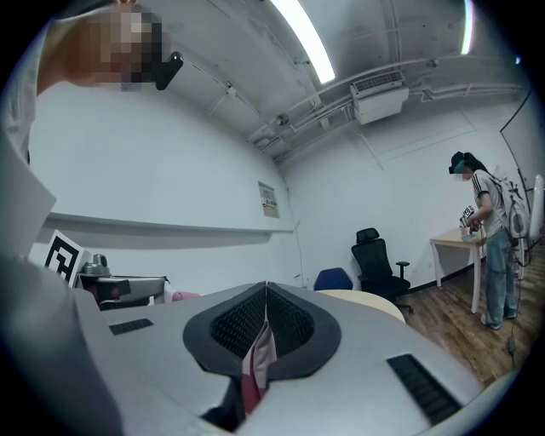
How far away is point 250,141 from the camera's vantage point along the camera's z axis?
5.926 feet

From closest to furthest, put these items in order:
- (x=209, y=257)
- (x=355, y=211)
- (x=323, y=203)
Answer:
(x=209, y=257) → (x=355, y=211) → (x=323, y=203)

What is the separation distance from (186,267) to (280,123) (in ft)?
6.206

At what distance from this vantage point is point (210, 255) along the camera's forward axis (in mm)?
1043

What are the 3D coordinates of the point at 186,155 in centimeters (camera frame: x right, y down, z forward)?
(-73.9, -55.0, 91.9)

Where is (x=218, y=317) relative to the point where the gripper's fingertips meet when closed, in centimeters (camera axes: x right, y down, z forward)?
(-2.4, 0.2, -4.7)

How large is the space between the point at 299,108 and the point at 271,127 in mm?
489

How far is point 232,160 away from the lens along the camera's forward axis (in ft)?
4.550

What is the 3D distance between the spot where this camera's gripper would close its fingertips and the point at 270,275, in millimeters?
1597

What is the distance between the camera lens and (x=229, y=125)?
1.459 m

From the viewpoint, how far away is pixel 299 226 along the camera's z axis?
219.6cm

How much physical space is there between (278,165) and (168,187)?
6.756 feet

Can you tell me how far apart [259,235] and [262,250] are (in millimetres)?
197

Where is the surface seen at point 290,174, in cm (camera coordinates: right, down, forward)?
(34.7, -84.1, 235.1)

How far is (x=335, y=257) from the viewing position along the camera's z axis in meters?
1.839

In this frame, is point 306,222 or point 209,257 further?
point 306,222

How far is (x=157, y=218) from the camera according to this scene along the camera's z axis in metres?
0.668

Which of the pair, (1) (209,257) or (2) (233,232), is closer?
(1) (209,257)

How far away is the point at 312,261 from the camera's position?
2.021 m

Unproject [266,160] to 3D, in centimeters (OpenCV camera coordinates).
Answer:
(-9.4, -100.8, 208.8)

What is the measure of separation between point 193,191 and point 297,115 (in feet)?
5.835

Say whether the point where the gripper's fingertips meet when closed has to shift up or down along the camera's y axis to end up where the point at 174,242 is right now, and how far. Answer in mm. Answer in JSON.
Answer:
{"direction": "down", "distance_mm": 119}

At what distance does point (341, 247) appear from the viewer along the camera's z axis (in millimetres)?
1817

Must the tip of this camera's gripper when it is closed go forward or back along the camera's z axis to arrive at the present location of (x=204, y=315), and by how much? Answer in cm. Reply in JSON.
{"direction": "back", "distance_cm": 4.7}

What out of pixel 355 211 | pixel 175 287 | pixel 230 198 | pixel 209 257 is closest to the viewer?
pixel 175 287

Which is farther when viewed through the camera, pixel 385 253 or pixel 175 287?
pixel 385 253

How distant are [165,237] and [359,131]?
289.5 cm
